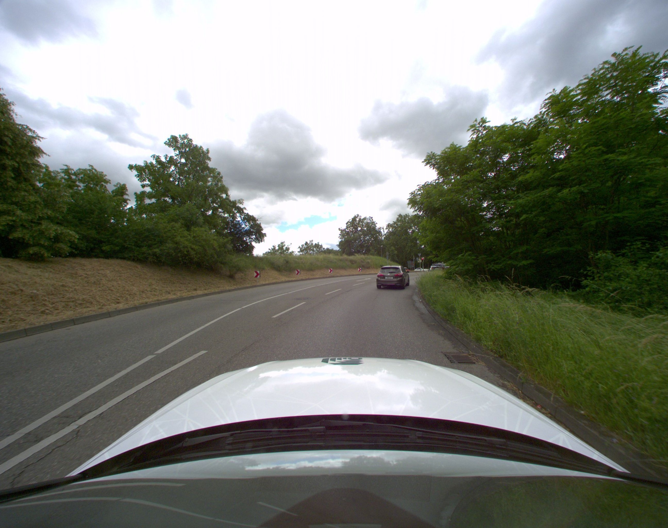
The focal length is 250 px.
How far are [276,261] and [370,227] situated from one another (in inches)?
1854

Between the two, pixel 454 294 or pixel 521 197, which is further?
pixel 521 197

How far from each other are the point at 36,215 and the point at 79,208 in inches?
107

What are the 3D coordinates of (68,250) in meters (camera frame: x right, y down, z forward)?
(-10.76, -0.48, 9.95)

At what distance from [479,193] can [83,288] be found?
14325 millimetres

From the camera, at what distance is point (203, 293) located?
40.9ft

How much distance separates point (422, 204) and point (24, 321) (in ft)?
37.9

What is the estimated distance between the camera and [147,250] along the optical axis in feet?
46.0

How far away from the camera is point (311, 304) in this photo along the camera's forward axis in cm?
963

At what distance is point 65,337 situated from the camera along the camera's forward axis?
538cm

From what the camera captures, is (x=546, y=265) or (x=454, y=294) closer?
(x=454, y=294)

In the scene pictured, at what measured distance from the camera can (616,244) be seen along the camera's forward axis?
7407mm

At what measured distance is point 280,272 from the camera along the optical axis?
26.8 metres

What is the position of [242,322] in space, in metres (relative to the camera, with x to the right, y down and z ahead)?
(-2.55, 1.57, 6.61)

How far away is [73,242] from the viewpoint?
11158 millimetres

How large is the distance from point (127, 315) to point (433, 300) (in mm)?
9349

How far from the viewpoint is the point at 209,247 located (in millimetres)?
17182

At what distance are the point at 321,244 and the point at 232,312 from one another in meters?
55.1

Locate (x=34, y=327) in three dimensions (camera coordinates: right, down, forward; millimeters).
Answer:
(-6853, 1437, 5636)

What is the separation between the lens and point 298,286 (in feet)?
58.7

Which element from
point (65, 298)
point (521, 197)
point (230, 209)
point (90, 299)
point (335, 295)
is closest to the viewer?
point (521, 197)

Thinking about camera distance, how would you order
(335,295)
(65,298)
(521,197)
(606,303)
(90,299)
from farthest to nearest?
(335,295)
(90,299)
(65,298)
(521,197)
(606,303)
